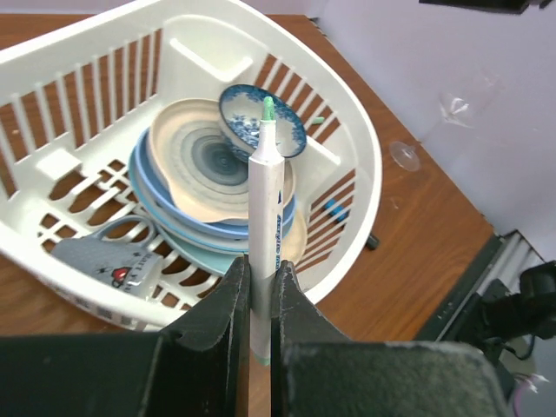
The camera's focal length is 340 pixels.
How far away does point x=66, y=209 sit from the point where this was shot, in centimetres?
35.9
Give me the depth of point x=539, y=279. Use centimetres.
47.8
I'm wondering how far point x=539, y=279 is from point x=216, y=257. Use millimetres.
456
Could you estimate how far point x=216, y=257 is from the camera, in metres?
0.344
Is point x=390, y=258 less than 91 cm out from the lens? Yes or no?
yes
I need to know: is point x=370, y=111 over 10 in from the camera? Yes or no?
yes
